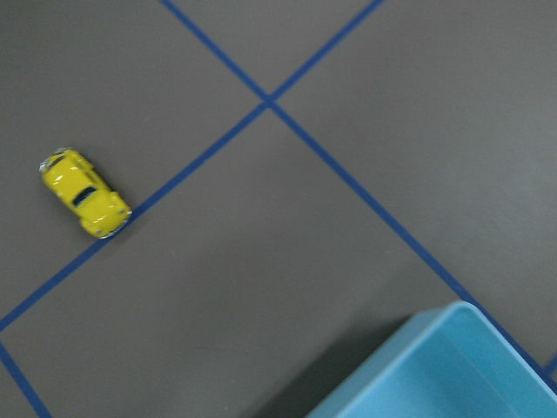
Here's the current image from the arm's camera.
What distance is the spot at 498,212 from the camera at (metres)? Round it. 0.40
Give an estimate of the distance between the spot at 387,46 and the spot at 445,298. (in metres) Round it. 0.28
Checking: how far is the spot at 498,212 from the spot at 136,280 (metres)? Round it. 0.37
